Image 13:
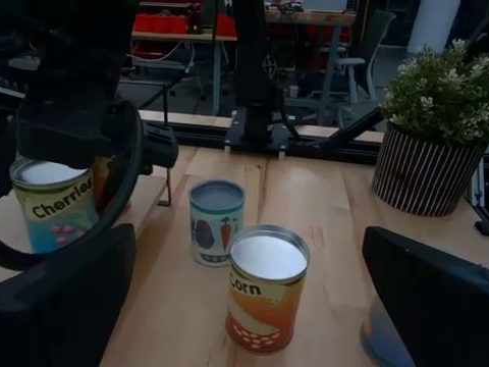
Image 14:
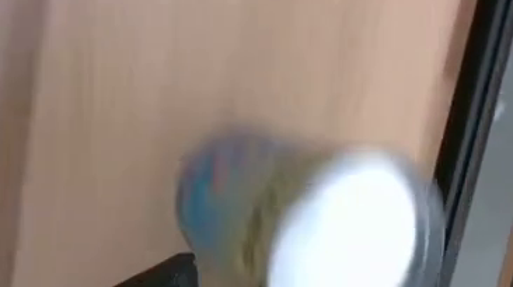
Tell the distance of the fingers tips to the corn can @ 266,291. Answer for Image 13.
The gap is 169 millimeters.

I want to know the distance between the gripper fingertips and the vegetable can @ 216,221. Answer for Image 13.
Around 254 millimeters, I'd say.

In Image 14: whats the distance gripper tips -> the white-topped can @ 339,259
Around 24 millimeters to the white-topped can @ 339,259.

